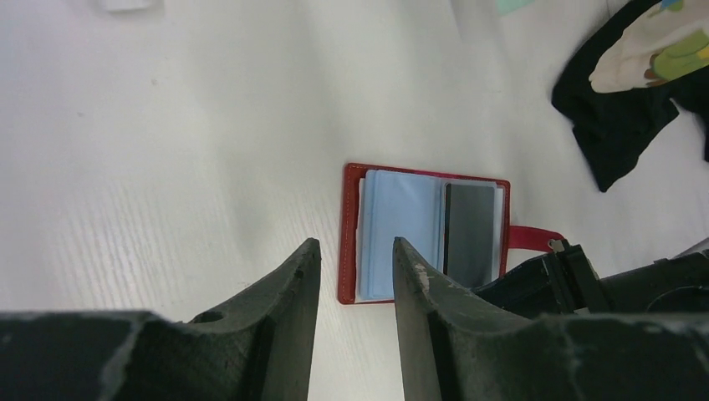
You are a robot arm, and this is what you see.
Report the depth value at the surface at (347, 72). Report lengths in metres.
Around 0.27 m
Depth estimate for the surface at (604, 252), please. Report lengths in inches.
Around 15 in
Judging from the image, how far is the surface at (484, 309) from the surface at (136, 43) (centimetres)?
Around 24 cm
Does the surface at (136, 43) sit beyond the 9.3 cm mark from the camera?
Yes
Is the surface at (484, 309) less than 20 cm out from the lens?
Yes
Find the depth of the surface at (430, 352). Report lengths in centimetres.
Around 7 cm
